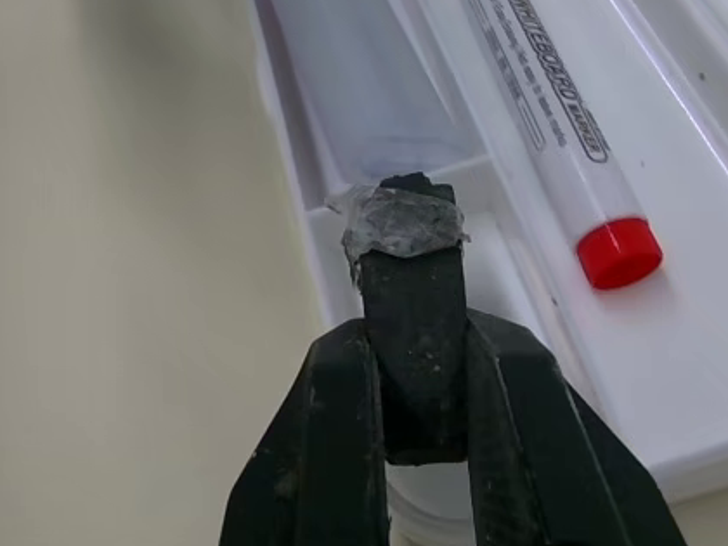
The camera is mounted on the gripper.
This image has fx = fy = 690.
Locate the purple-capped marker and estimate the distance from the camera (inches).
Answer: I don't see the purple-capped marker anywhere in the frame.
Point to the red marker, then give the depth in inches.
Answer: (527, 63), 5.6 inches
From the camera, how far is pixel (633, 84) in inches?
Answer: Measured from the camera, pixel (633, 84) is 5.8 inches away.
